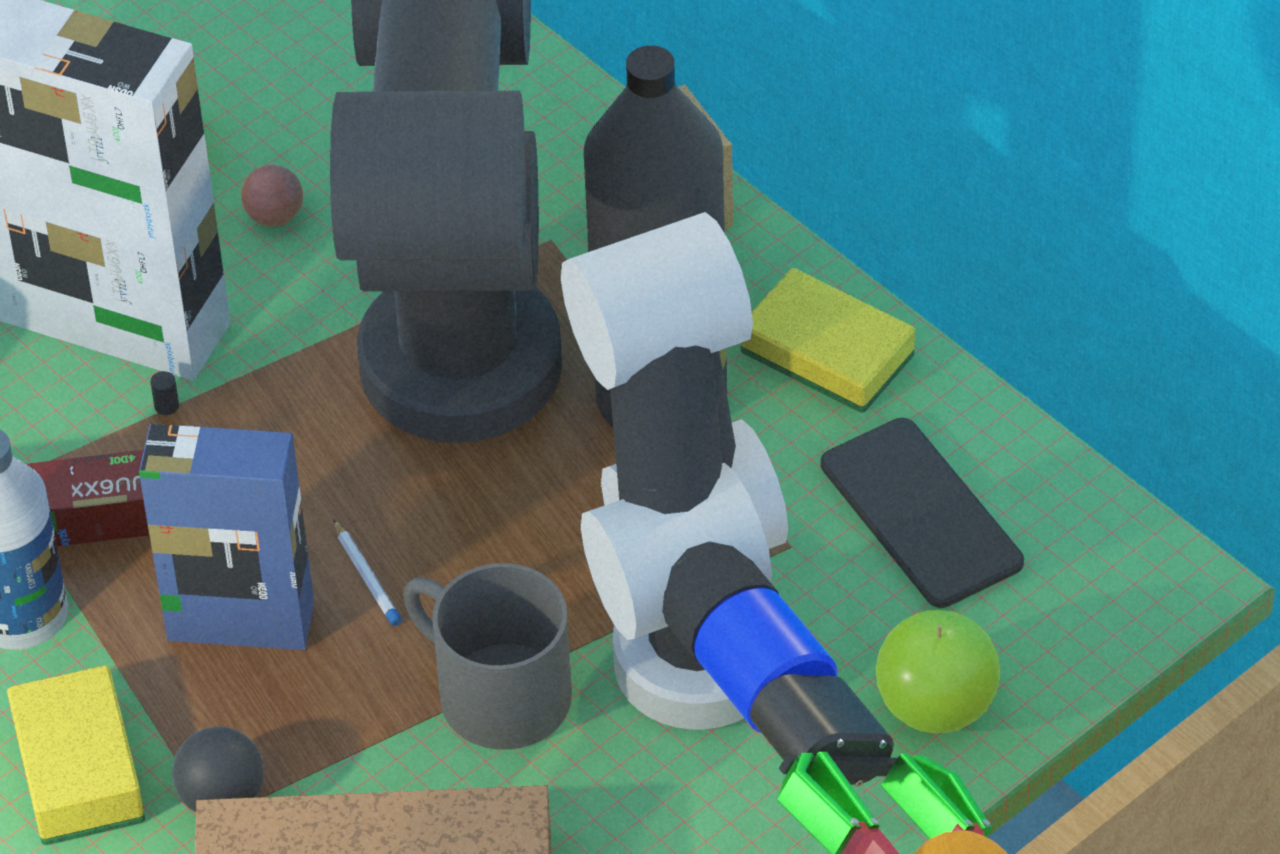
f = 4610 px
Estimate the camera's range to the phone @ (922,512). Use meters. 2.99
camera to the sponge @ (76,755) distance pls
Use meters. 2.85
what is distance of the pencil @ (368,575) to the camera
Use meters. 2.97
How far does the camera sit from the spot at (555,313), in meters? 3.08
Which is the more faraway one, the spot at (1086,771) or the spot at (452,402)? spot at (1086,771)
